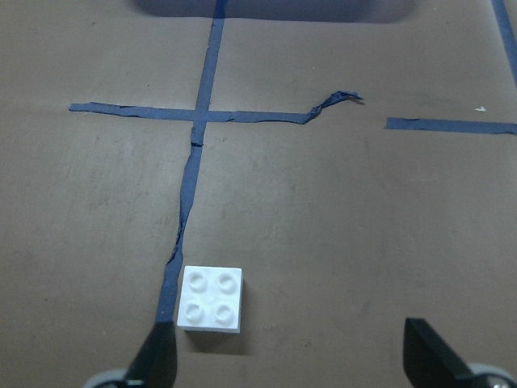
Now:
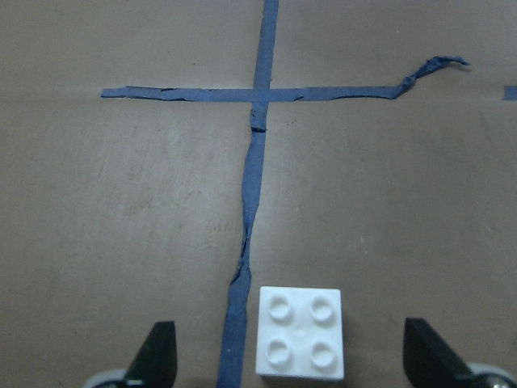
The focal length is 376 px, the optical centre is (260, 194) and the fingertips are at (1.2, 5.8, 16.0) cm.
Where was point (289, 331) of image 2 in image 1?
[202, 296]
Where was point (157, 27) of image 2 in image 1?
[118, 51]
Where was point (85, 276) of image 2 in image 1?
[54, 257]
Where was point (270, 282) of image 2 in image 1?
[196, 263]
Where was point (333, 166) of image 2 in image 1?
[251, 176]
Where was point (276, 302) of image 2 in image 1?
[195, 277]
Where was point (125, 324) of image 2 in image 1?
[85, 293]
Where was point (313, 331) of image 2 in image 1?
[219, 296]
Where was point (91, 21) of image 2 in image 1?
[62, 41]
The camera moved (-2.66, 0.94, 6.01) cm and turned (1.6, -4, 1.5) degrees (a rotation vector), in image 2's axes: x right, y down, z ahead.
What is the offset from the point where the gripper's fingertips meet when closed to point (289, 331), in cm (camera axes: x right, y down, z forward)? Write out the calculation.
In image 1: (202, 296)
Lens distortion: small
With the camera's turn undone = (202, 296) rotated by (-1.6, 4, -1.5) degrees = (231, 308)
Disparity in x = 231 - 289 = -58 px
Pixels from centre = 231 - 260 = -29 px
Depth = (focal length × move right - pixels from centre × move ahead) / disparity = (376 × (-2.66) - (-29) × 6.01) / (-58) = (-1000.16 - (-174.29)) / (-58) = -825.87 / (-58) = 14.2 cm
Right of the camera = (x - centre x) × depth / focal length = (289 - 260) × 14.2 / 376 = 1.1 cm
Down from the camera = (y - centre y) × depth / focal length = (331 - 194) × 14.2 / 376 = 5.2 cm
From the fingertips = (right, down, depth) - fingertips = (1.1, 5.2, 14.2) - (1.2, 5.8, 16.0) = (-0.1, -0.6, -1.8) cm
Would closing now pinch that exact spot? yes
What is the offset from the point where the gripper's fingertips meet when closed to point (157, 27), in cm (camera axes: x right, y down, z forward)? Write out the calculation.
In image 1: (118, 51)
Lens distortion: small
With the camera's turn undone = (118, 51) rotated by (-1.6, 4, -1.5) degrees = (145, 69)
Disparity in y = 69 - 27 = 42 px
Pixels from centre = 69 - 194 = -125 px
Depth = (focal length × move down - pixels from centre × move ahead) / disparity = (376 × 0.94 - (-125) × 6.01) / 42 = (353.44 - (-751.25)) / 42 = 1104.69 / 42 = 26.3 cm
Right of the camera = (x - centre x) × depth / focal length = (157 - 260) × 26.3 / 376 = -7.2 cm
Down from the camera = (y - centre y) × depth / focal length = (27 - 194) × 26.3 / 376 = -11.7 cm
From the fingertips = (right, down, depth) - fingertips = (-7.2, -11.7, 26.3) - (1.2, 5.8, 16.0) = (-8.4, -17.5, 10.3) cm
Would closing now pinch that exact spot? no
